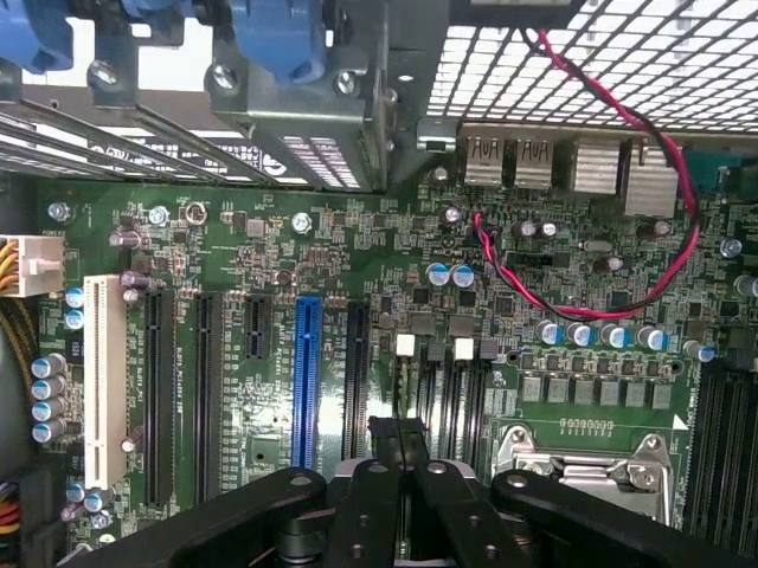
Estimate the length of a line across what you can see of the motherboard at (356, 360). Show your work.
Actual span ≈ 25.7 cm
Opposite edges: (67, 363), (701, 357)
Span in pixels = √((701 − 67)² + (363 − 357)²) = 634 px
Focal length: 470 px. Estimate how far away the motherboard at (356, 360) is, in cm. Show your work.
Distance from the camera = focal length × actual span / span in pixels = 470 × 25.7 / 634 = 19.1 cm
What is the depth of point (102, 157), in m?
0.142
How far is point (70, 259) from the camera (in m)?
0.192
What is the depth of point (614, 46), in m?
0.089
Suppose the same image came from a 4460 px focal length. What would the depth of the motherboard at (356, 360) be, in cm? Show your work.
Distance from the camera = focal length × actual span / span in pixels = 4460 × 25.7 / 634 = 180.8 cm
